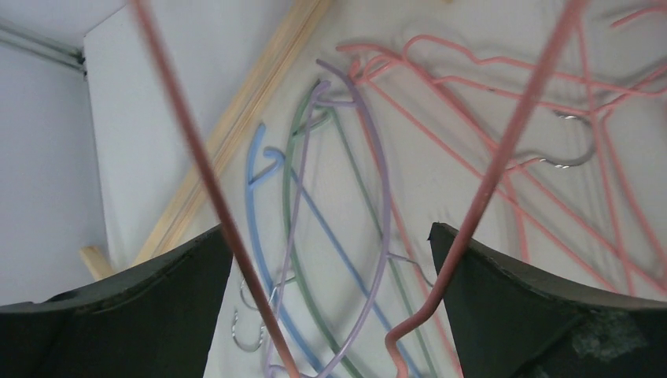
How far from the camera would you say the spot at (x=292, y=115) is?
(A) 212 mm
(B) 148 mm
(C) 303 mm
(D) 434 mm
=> (D)
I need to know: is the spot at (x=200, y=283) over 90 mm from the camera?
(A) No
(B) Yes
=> (B)
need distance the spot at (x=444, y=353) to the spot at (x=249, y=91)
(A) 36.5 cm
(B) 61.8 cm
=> (A)
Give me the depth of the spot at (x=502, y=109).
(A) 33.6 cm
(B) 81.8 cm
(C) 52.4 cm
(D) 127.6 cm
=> (A)
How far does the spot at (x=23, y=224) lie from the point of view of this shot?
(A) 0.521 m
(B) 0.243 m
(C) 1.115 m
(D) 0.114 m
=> (A)
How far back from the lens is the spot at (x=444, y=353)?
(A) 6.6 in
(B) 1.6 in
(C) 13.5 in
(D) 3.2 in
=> (C)
